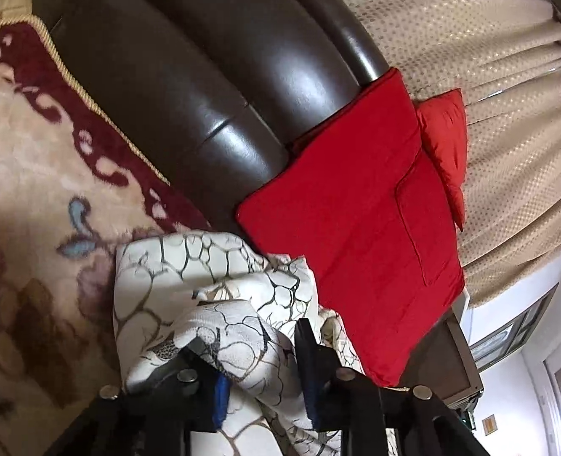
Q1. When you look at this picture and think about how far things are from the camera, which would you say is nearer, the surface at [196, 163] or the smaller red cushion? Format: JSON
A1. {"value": "surface at [196, 163]"}

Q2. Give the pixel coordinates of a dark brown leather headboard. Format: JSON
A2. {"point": [180, 96]}

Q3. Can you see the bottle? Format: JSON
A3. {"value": false}

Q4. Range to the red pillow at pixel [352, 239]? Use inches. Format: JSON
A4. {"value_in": 21.1}

